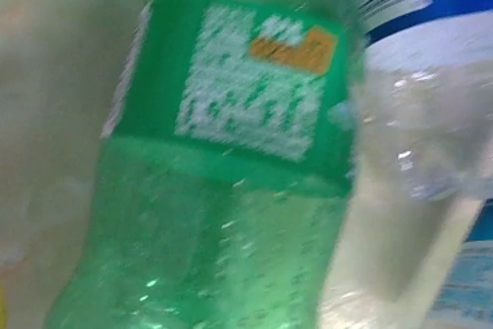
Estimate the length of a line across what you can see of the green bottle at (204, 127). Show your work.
Physical size ≈ 5.2 cm
Endpoints: (112, 113), (353, 152)
Size in the image = √((353 - 112)² + (152 - 113)²) = 244 px
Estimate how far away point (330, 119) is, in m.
0.107
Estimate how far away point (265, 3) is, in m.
0.112
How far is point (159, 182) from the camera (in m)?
0.103
